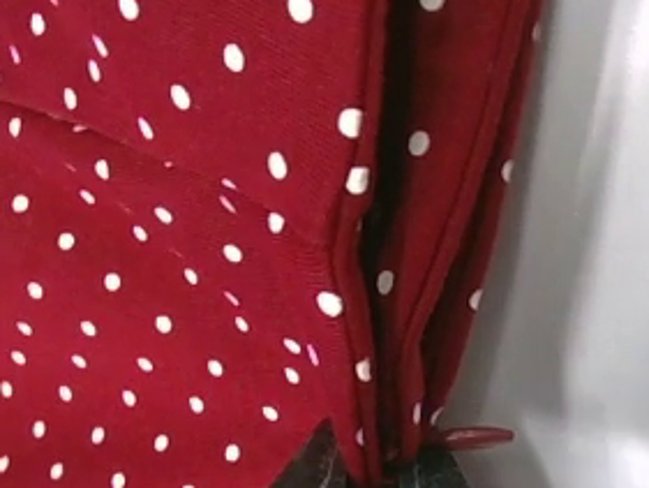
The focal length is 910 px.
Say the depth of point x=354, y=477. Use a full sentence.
The distance from the camera to point x=354, y=477 is 12.4 centimetres.

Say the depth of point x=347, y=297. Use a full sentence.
The distance from the camera to point x=347, y=297 is 12.7 centimetres.

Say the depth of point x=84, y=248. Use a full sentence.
The distance from the camera to point x=84, y=248 is 16.8 centimetres.

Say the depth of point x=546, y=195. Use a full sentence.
The distance from the camera to point x=546, y=195 is 13.9 centimetres.

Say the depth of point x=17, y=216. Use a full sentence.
The distance from the camera to point x=17, y=216 is 17.5 centimetres.

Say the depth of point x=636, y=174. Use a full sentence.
The distance from the camera to point x=636, y=174 is 13.1 centimetres.

